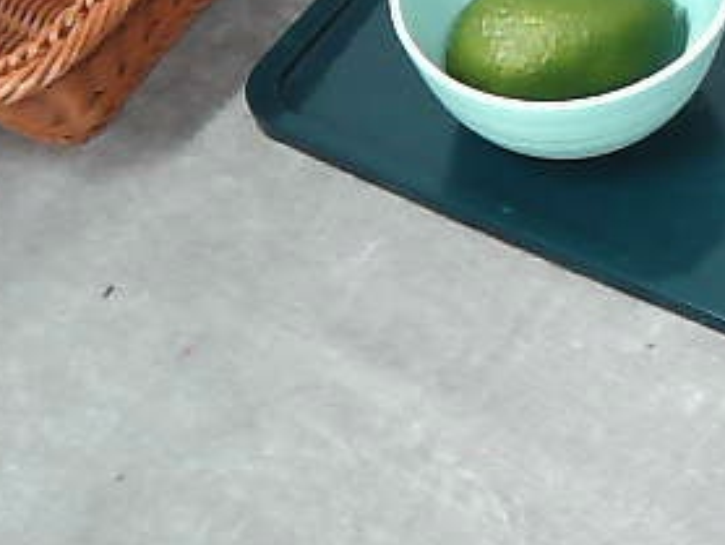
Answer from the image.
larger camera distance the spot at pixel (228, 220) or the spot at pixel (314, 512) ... the spot at pixel (228, 220)
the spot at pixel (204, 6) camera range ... 0.526 m
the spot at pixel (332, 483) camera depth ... 0.385 m
